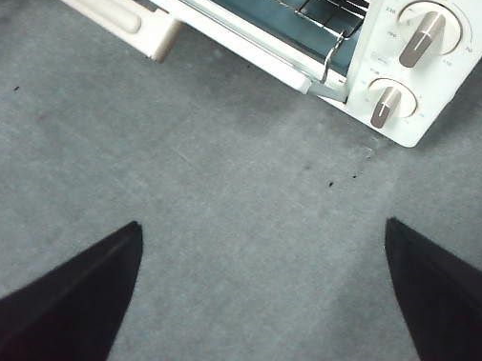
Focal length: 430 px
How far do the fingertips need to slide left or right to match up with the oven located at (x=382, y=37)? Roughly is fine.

Something like 7 centimetres right.

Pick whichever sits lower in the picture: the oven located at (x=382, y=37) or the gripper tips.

The gripper tips are lower in the picture.

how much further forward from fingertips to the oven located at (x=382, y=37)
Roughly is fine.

It's 17 centimetres.

